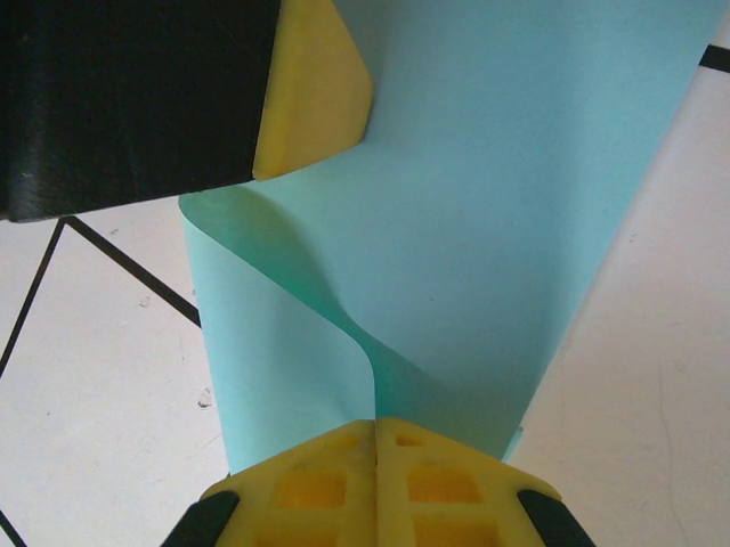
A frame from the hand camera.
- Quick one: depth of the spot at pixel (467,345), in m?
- Its depth is about 0.094 metres.
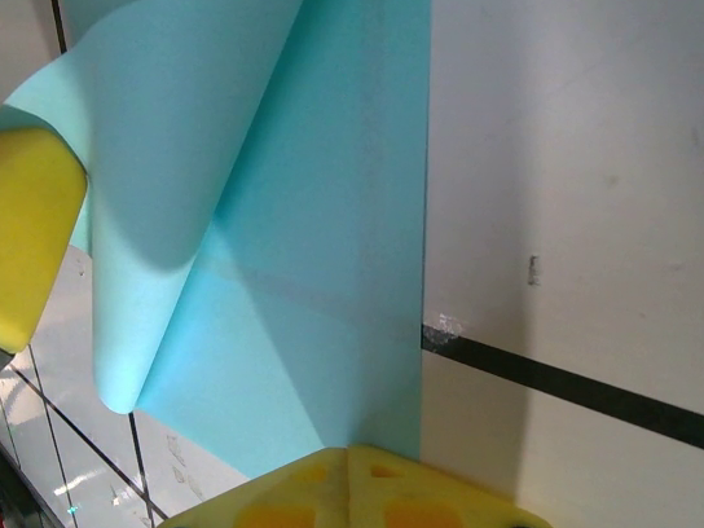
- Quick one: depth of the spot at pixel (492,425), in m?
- Its depth is about 0.071 metres.
